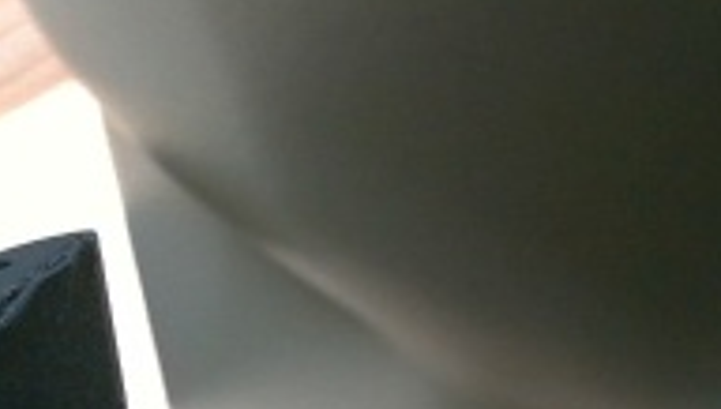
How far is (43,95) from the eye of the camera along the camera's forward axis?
23.4cm

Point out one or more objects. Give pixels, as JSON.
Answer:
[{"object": "cup", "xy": [512, 208]}]

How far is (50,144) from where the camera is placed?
21.8 centimetres

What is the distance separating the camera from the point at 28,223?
0.195 metres

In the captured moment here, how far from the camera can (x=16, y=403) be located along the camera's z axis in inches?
2.78
